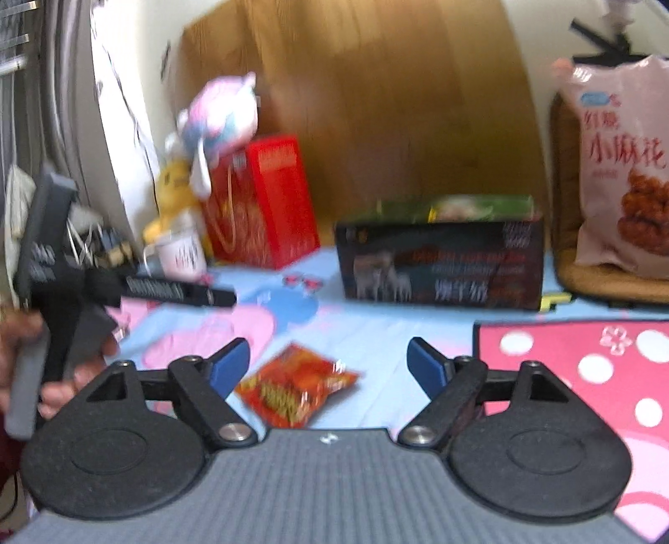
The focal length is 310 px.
From the viewpoint of this photo, the spot at pixel x=410, y=394 is 19 cm away.
Measured from the camera, the spot at pixel x=226, y=280 is 47 cm away.
As far as I can tell, the spot at pixel x=217, y=240 is 56 cm from the camera.
From the viewpoint of this photo, the spot at pixel x=163, y=247 is 49 cm away.
Measured from the camera, the closer of the spot at pixel x=384, y=312 and the spot at pixel x=190, y=405 is the spot at pixel x=190, y=405.
The distance from the camera to the spot at pixel x=460, y=399 comes out to 7 cm.
